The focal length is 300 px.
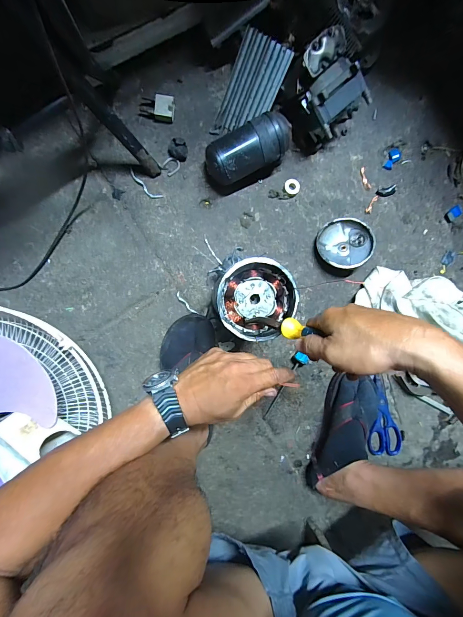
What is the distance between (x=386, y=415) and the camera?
632 mm

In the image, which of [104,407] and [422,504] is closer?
[422,504]

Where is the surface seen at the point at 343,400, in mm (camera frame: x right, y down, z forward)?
(221, 181, 585)

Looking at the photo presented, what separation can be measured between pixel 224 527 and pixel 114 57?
945 mm

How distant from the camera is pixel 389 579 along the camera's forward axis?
395 mm

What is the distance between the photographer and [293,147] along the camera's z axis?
2.029 feet

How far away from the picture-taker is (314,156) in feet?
2.037

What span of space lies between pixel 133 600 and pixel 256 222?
569 millimetres

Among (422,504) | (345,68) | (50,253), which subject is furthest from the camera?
(50,253)

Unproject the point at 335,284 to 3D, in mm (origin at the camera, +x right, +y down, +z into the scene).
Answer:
(218, -51, 623)

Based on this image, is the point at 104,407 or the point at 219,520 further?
the point at 219,520

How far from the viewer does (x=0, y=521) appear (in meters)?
0.269

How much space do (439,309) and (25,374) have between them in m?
0.740

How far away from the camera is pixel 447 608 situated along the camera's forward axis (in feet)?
1.150

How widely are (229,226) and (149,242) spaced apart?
0.166 m

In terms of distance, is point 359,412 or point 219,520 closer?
point 359,412

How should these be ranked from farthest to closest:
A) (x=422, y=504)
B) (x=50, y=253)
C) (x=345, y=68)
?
(x=50, y=253), (x=345, y=68), (x=422, y=504)

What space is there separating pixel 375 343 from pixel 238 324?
8.28 inches

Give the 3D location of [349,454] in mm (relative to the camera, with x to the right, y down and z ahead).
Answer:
(219, 271, 548)

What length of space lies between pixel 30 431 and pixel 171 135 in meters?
0.597

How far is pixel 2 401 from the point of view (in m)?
0.501

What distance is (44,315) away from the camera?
59.2 centimetres

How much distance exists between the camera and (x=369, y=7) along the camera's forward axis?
1.733 ft
